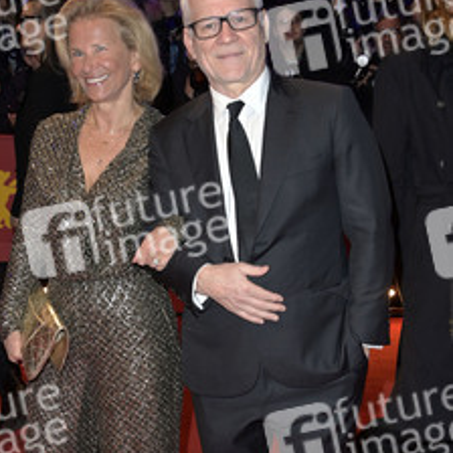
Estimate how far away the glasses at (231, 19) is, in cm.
193.9
